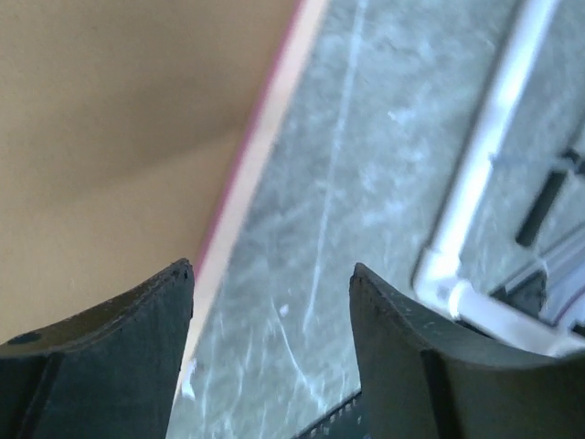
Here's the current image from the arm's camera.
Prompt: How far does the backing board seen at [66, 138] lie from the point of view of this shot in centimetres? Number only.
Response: 18.6

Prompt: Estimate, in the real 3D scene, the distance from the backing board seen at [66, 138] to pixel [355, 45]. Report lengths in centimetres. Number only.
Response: 19.2

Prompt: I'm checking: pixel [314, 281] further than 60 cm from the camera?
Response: Nope.

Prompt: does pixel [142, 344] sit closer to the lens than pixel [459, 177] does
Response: Yep.

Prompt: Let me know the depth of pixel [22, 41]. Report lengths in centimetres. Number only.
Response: 16.9

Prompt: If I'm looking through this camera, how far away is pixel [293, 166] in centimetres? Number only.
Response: 27.1

